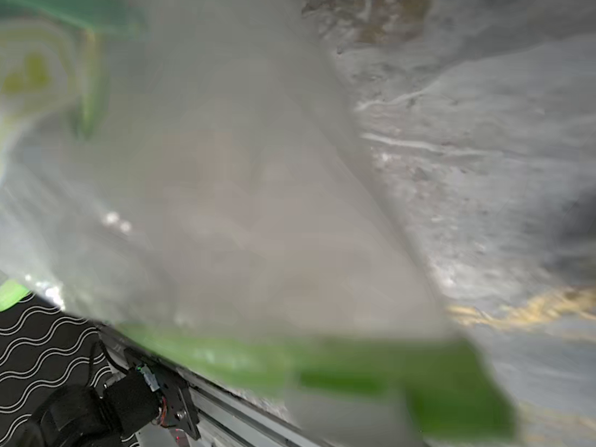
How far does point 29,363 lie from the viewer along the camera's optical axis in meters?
0.579

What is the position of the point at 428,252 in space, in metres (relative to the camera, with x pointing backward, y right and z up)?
(-0.153, 0.047, -0.011)

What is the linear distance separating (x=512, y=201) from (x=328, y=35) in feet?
0.279

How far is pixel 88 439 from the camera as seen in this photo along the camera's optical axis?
0.345 metres

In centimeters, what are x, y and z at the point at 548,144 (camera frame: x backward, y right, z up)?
(-12.0, 6.7, 2.0)

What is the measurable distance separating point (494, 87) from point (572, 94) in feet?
0.058

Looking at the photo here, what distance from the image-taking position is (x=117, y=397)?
0.397m

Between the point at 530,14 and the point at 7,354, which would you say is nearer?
the point at 530,14

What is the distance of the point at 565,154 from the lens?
11.8 cm

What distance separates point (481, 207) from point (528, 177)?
15mm

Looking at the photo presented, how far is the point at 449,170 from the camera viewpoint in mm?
139

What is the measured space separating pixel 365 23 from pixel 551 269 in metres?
0.096

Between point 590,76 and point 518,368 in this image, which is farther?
point 518,368

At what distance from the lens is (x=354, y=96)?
153 mm

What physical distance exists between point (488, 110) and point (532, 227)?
0.036m

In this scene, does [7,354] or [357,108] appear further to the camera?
[7,354]

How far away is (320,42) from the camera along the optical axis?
0.155 m

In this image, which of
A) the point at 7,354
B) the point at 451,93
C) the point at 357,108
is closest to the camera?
the point at 451,93

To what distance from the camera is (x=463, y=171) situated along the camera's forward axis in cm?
13.6

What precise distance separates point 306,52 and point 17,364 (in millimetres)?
721

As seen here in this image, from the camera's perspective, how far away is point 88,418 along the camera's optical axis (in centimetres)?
35.4

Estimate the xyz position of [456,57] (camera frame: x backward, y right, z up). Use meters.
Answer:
(-0.127, 0.046, 0.047)

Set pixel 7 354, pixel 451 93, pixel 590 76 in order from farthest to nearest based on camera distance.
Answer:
pixel 7 354 > pixel 451 93 > pixel 590 76
